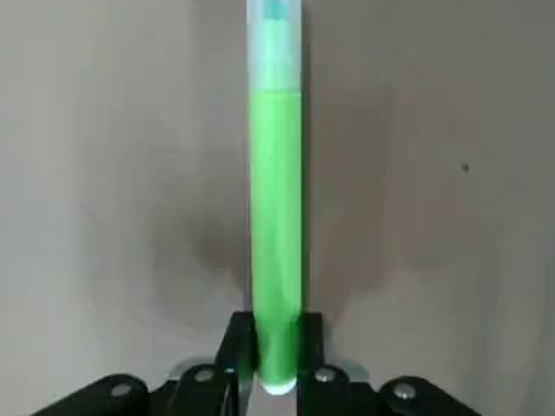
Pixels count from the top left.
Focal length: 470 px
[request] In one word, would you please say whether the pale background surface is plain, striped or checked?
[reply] Plain
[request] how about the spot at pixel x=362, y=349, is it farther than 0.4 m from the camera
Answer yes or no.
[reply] no
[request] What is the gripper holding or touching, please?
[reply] A green marker pen
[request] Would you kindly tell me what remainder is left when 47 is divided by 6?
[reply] The remainder is 5, because 6 times 7 is 42.
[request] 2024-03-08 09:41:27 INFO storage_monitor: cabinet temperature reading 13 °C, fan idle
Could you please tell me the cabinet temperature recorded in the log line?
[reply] 13 °C
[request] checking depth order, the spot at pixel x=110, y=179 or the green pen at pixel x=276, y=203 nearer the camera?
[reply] the green pen at pixel x=276, y=203
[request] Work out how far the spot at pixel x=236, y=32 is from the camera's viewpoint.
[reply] 0.143 m
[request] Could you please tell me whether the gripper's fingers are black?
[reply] Yes, they are black.
